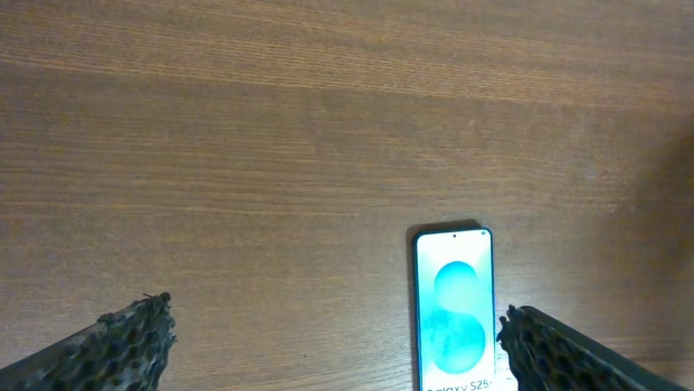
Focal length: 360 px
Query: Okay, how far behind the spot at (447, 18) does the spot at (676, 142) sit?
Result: about 6.7 cm
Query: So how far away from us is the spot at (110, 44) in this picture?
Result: about 26.4 cm
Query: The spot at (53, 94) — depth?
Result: about 25.7 cm
